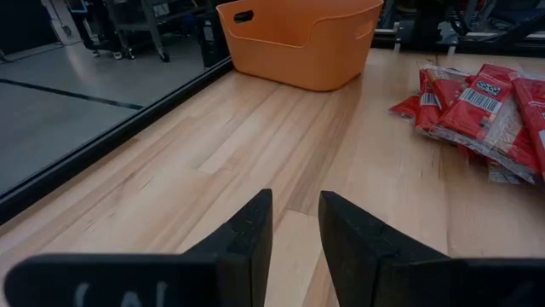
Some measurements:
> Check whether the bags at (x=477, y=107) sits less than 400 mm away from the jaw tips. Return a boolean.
True
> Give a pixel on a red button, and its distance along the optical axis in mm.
The camera can't see the red button from here.
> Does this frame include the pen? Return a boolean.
False
